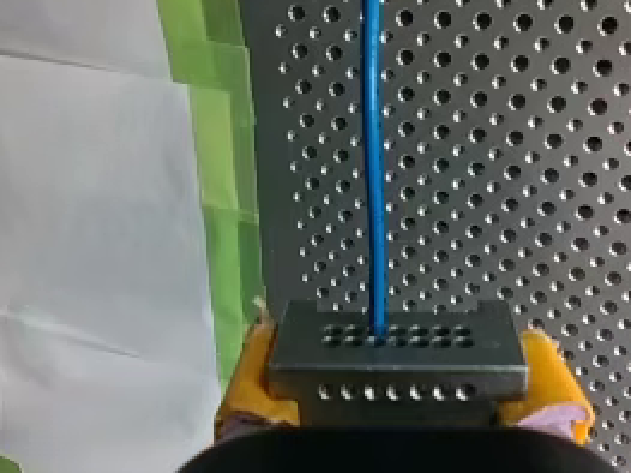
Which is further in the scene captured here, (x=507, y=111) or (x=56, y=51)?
(x=56, y=51)

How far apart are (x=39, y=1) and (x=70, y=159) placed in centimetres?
10.6

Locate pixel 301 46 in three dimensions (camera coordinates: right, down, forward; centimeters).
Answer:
(-0.8, -10.5, 40.4)

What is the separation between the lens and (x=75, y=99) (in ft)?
1.575

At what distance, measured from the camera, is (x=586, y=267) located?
1.314 ft

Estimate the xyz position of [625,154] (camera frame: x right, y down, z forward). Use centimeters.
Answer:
(16.0, -4.2, 36.1)

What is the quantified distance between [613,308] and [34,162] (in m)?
0.399

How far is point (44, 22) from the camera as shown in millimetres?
461

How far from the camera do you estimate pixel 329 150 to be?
0.425m

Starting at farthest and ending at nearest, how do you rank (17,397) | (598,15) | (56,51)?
(17,397) → (56,51) → (598,15)

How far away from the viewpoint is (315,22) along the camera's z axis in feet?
1.280

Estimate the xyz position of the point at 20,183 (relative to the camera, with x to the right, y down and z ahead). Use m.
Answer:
(-0.212, -0.038, 0.549)

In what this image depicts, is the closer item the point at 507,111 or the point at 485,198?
the point at 507,111

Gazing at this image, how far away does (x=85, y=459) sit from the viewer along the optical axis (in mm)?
699

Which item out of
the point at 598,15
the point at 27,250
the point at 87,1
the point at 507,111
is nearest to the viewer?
the point at 598,15

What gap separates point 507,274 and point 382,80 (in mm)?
136

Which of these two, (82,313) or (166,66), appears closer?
(166,66)

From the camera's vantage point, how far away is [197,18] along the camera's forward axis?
415 mm

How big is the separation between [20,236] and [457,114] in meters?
0.368

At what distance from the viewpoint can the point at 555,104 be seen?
1.203 feet

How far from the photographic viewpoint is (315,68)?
0.404 metres

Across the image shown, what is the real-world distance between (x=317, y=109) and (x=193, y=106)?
81 millimetres
